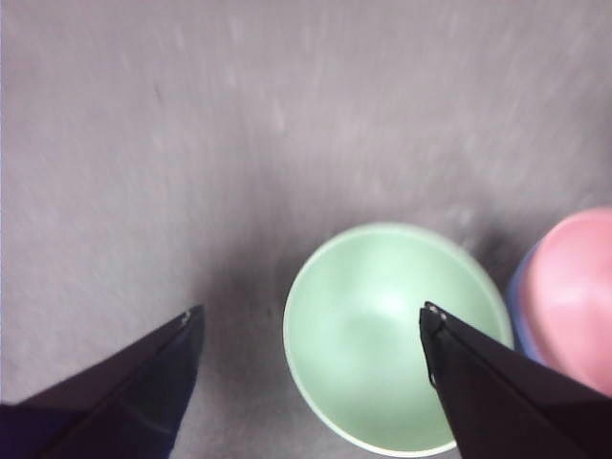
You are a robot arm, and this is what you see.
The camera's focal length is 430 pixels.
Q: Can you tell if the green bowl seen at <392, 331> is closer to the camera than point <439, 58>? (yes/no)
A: yes
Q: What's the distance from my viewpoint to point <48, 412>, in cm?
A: 6.6cm, roughly.
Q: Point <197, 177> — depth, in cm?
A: Looks like 42.5cm.
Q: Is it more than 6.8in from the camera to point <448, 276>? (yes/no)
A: yes
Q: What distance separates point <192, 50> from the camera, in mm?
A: It's 513mm away.
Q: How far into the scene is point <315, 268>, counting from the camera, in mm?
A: Somewhere near 311mm.
